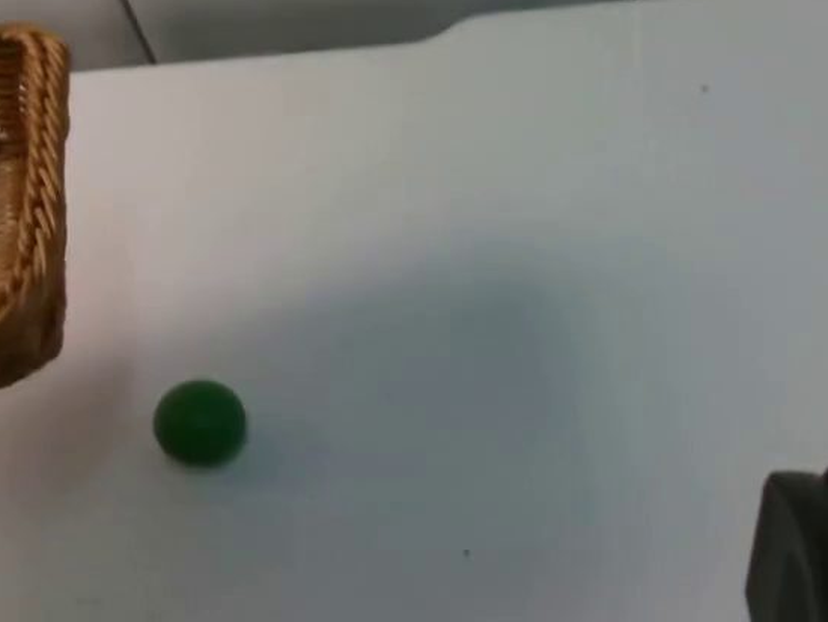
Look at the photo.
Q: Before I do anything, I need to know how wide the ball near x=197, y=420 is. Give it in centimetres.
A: around 4.4 centimetres
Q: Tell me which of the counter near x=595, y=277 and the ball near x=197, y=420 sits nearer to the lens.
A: the ball
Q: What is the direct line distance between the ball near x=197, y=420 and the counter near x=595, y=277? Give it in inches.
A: around 9.1 inches
